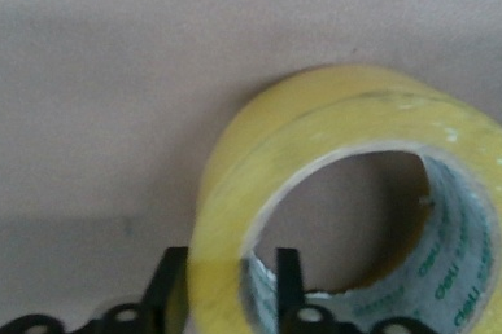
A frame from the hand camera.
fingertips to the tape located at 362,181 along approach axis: 2.5 centimetres
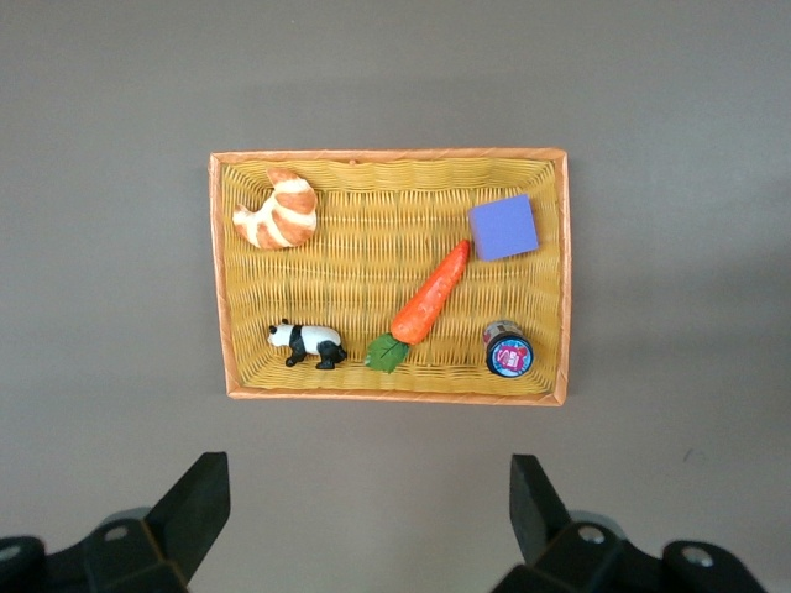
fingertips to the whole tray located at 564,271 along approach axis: 35.8 centimetres
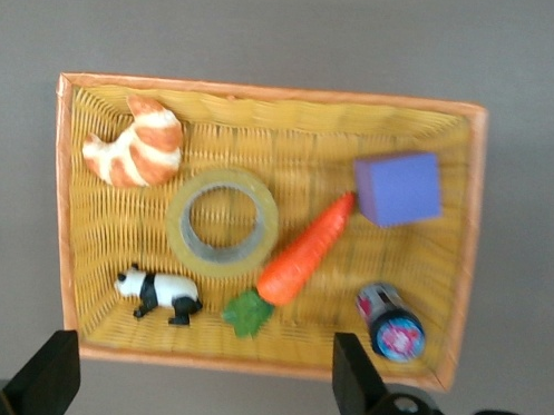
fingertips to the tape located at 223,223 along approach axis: 31.4 centimetres
